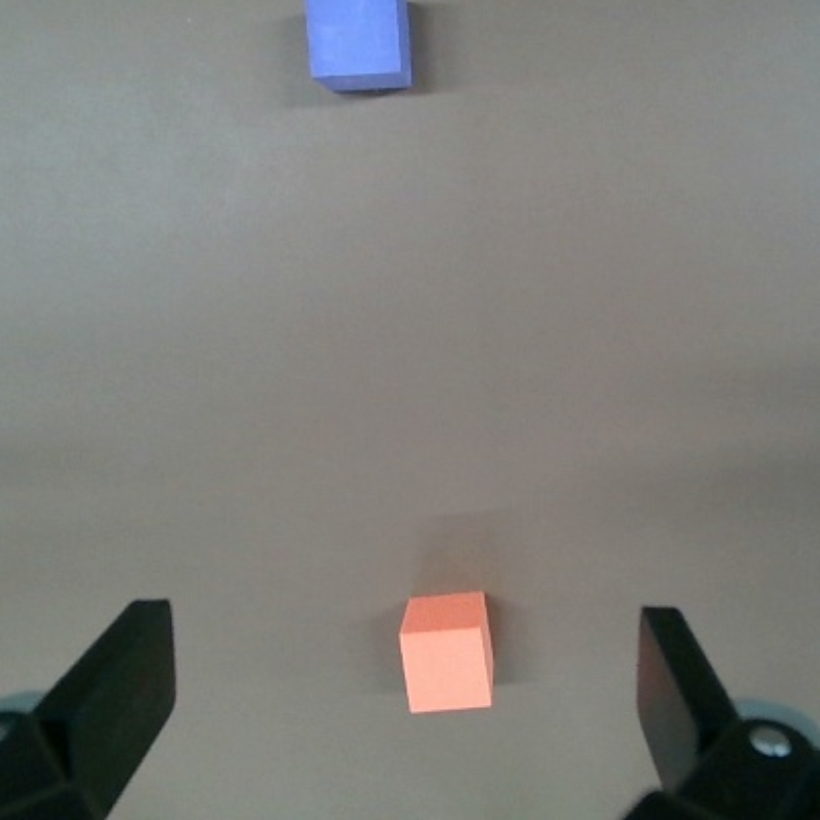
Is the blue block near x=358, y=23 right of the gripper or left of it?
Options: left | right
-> left
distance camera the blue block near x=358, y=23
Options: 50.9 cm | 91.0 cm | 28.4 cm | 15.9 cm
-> 50.9 cm
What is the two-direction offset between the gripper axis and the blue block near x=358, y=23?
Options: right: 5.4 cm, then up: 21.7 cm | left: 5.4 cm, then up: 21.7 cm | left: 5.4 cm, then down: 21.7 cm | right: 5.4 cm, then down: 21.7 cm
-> left: 5.4 cm, then up: 21.7 cm
